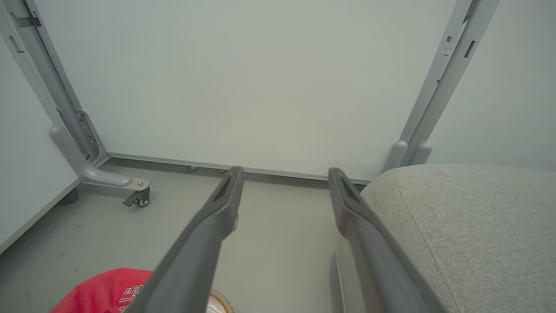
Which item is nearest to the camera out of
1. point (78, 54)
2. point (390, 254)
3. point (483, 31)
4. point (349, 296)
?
point (390, 254)

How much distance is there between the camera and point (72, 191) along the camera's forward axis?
2.081ft

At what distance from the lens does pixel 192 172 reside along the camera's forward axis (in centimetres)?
78.5

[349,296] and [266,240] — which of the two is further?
[266,240]

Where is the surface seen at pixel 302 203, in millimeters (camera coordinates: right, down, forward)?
(79, 156, 690)

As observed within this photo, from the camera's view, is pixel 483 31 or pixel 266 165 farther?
pixel 266 165

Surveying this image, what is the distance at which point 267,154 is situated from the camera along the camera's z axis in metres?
0.662

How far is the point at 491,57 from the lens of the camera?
44.5 cm

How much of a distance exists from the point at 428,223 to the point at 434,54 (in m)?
0.407

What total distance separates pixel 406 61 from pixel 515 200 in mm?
349

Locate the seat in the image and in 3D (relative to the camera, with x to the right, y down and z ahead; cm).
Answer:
(469,217), at (22.3, 7.2, 24.0)

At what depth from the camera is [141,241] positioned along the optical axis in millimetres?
558

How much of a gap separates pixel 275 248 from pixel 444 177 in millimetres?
420

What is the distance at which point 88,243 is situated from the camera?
54.3 centimetres

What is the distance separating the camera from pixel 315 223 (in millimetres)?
634

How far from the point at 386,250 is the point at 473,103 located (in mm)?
652

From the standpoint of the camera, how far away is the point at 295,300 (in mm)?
466

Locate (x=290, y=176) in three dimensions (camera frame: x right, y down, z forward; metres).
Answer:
(0.042, 0.068, 0.702)
